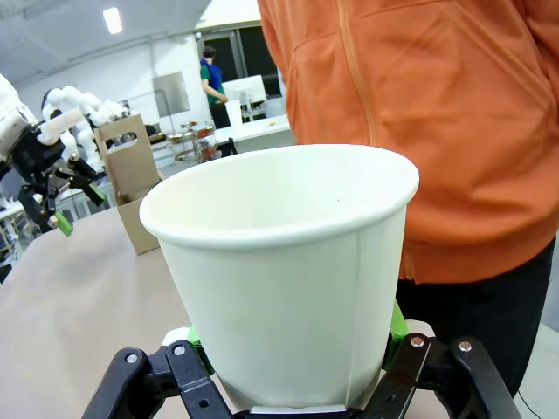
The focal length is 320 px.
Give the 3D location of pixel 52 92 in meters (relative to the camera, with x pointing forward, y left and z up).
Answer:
(1.595, 1.483, 0.817)

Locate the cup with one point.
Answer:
(288,289)

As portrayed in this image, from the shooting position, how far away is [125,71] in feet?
16.934

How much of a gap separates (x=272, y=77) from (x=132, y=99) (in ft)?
9.320

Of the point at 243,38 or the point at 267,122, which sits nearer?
the point at 267,122

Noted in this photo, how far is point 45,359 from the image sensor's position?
0.930ft

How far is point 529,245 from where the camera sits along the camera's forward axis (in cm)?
25.2

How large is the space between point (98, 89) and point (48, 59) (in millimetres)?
1273

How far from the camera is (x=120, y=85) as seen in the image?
5219 millimetres

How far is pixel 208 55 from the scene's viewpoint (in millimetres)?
3872

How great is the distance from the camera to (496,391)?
0.210 ft

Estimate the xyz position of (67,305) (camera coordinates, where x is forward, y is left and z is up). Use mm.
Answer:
(389, 316, -133)

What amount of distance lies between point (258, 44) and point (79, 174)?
20.959ft

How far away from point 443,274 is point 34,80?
7042mm

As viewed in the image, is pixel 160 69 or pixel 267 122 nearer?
pixel 267 122

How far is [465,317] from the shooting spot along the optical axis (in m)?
0.336

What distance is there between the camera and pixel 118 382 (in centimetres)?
7.8

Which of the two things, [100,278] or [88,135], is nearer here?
[100,278]
